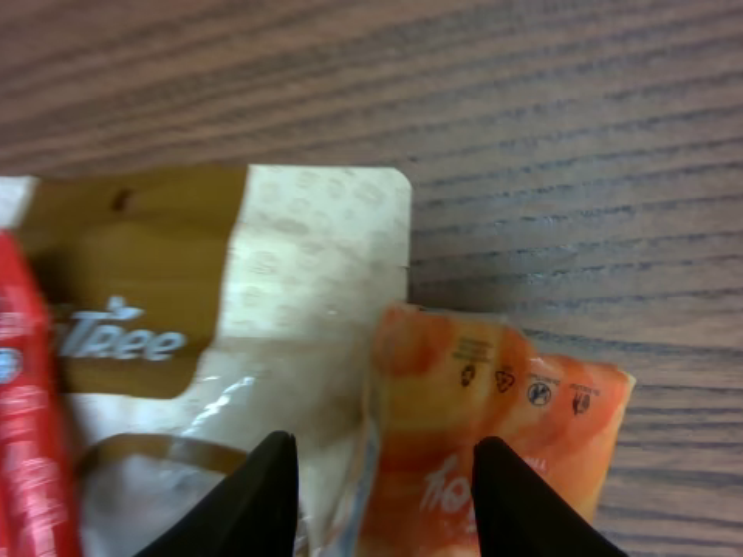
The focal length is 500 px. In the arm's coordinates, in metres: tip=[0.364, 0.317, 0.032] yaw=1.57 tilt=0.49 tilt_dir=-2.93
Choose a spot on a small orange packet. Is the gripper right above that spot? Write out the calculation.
Small orange packet: pixel (468, 386)
Going straight down, the gripper lands at: (390, 458)
Error right in the picture ≈ 0.015 m
Error up in the picture ≈ 0.014 m
Picture right, in the arm's axes = (cos(yaw), sin(yaw)) = (cos(1.57), sin(1.57)) = (0.001, 1.000)
Picture up, in the arm's axes = (-sin(yaw), cos(yaw)) = (-1.000, 0.001)
Move = error right * picture right + error up * picture up = 0.015 * (0.001, 1.000) + 0.014 * (-1.000, 0.001) = (-0.014, 0.015) m
Goal = tip + move = (0.364, 0.317) + (-0.014, 0.015) = (0.350, 0.332) m
Length of the move = sqrt((-0.014)^2 + 0.015^2) = 0.021 m
Lined up (within 0.02 m)? 0.021 >= 0.02, so no
